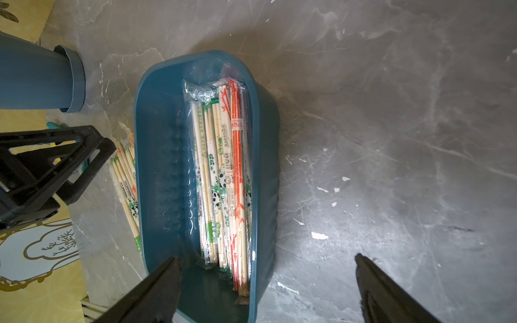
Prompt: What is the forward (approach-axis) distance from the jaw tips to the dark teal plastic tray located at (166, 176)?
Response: 13.6 centimetres

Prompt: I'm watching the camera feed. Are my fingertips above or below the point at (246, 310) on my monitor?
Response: Above

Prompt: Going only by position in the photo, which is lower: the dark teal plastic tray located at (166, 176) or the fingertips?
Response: The fingertips

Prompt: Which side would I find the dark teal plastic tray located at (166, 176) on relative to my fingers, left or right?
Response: Left

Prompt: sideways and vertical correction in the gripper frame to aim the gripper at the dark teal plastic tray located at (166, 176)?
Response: 12.3 centimetres to the left; 3.1 centimetres down

